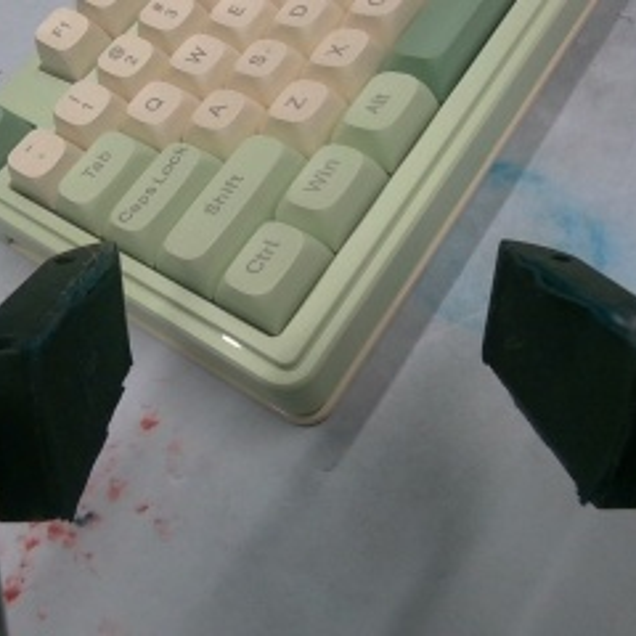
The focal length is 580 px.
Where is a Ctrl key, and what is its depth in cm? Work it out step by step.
Pixel: (279, 263)
Opposite edges: (244, 317), (301, 231)
Span in the image = √((301 - 244)² + (317 - 231)²) = 103 px
Real span ≈ 2.2 cm
Distance = focal length × real span / span in the image = 580 × 2.2 / 103 = 12.4 cm
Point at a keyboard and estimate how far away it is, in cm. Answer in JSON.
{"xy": [253, 139], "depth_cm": 13.9}
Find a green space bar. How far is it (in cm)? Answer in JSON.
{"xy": [451, 27], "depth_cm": 13.8}
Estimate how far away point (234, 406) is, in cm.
14.1
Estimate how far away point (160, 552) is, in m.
0.130
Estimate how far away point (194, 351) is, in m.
0.137
